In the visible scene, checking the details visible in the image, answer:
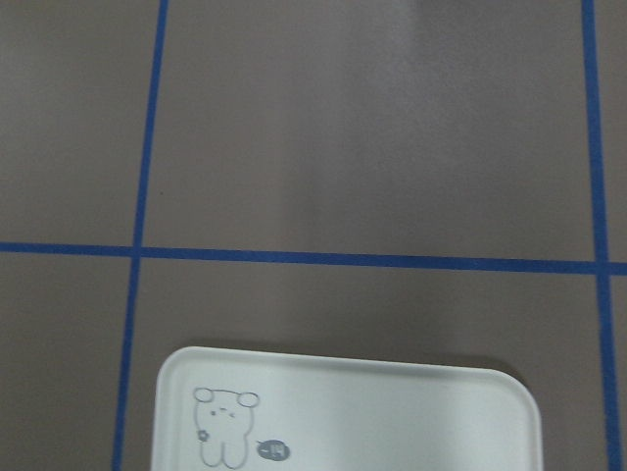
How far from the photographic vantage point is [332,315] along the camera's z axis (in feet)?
1.28

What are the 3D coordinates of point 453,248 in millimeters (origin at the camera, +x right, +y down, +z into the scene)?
(116, 12, 376)

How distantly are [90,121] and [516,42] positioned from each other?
0.42 metres

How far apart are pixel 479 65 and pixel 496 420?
0.967 feet

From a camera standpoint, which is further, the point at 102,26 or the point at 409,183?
the point at 102,26

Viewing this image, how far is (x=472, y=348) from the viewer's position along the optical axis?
14.23 inches

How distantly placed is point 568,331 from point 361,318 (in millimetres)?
161

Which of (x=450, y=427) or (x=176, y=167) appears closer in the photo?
(x=450, y=427)

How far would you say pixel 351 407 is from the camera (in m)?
0.37

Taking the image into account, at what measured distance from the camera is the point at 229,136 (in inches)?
17.19

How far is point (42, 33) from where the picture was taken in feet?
1.66

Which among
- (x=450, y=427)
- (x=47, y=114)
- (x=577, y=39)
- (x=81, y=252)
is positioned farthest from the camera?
(x=47, y=114)

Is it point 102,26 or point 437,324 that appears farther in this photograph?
point 102,26

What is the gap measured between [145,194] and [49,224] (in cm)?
11.2

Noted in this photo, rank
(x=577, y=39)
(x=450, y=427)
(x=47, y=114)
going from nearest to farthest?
1. (x=450, y=427)
2. (x=577, y=39)
3. (x=47, y=114)

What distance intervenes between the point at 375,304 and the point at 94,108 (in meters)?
0.35

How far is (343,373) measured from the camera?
0.38 metres

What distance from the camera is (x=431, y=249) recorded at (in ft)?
1.25

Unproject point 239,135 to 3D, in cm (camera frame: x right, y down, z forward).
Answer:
(-7.1, -9.4, 43.5)

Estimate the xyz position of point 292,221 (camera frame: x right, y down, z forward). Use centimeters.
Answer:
(-1.9, -1.1, 41.0)

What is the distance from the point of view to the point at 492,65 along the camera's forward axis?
39.2 centimetres

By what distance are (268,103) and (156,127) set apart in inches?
4.71

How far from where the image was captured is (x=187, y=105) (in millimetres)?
452
